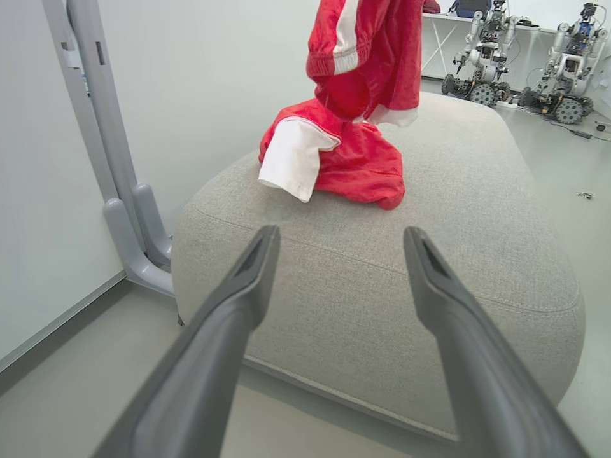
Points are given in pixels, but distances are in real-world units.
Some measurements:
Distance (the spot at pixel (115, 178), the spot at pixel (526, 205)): 72 centimeters
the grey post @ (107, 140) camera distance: 58 centimeters
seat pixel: (466, 266)
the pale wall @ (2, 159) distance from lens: 44 centimeters
